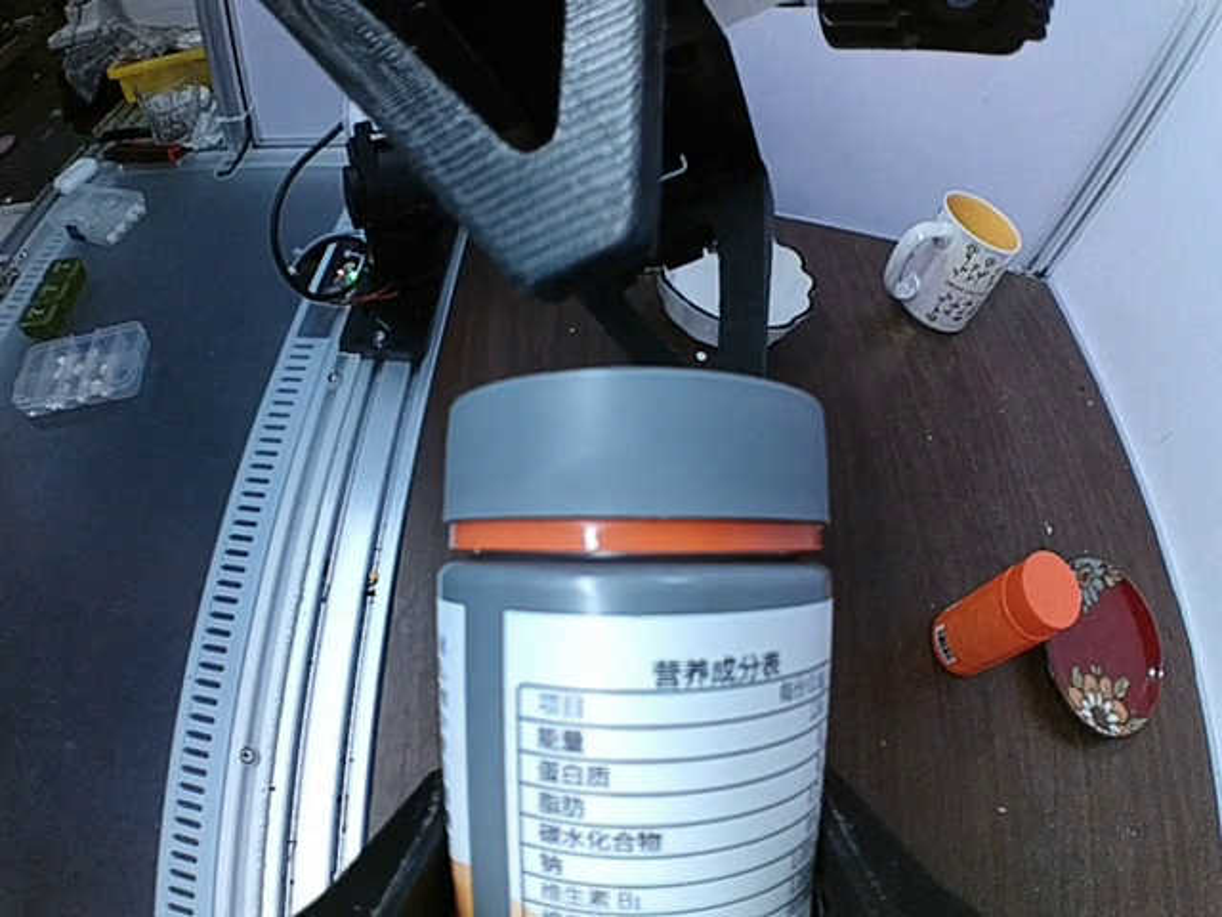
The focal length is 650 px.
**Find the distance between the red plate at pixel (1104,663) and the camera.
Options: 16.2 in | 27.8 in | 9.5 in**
16.2 in

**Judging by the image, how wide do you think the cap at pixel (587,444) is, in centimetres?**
1.4 cm

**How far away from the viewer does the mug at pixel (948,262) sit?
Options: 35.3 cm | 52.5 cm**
52.5 cm

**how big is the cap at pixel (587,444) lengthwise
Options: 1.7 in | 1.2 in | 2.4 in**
1.7 in

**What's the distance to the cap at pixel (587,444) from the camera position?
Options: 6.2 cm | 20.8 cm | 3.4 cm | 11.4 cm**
6.2 cm

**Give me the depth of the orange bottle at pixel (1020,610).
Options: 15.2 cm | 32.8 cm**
32.8 cm

